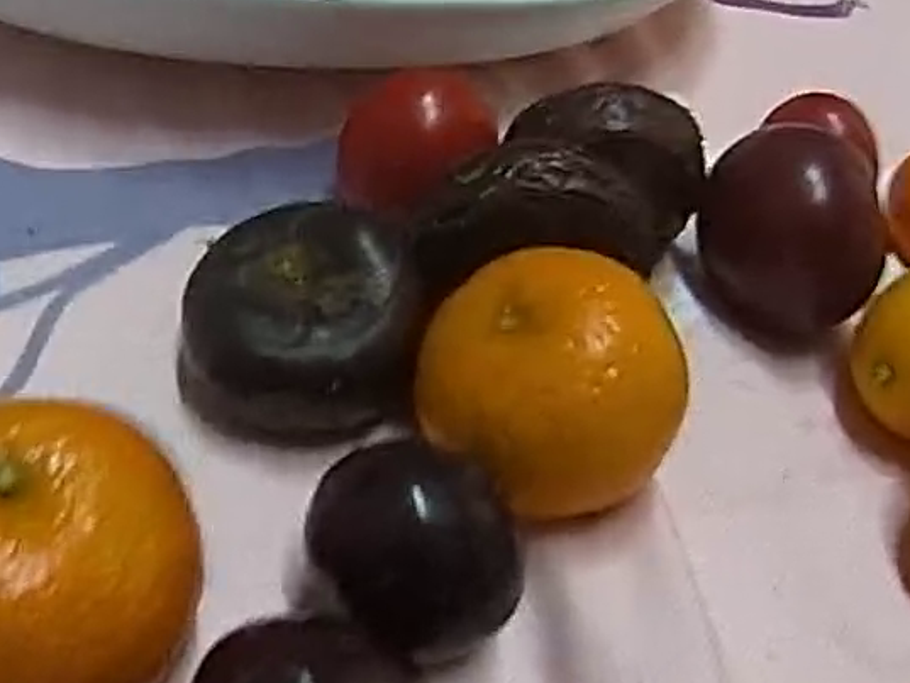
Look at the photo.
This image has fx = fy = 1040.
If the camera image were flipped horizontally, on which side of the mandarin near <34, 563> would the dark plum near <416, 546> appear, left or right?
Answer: left
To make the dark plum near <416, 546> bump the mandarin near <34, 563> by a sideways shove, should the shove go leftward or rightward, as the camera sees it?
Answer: leftward
